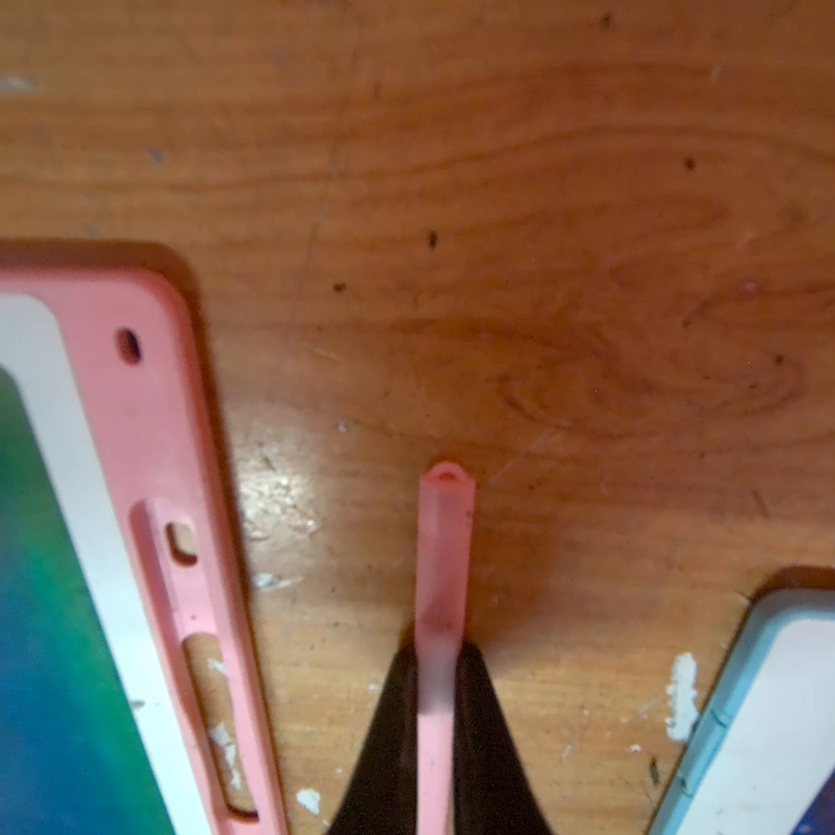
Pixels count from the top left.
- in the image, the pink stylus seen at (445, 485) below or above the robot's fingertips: above
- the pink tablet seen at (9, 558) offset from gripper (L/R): 7.7 centimeters left
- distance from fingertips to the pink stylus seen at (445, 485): 4.3 centimeters
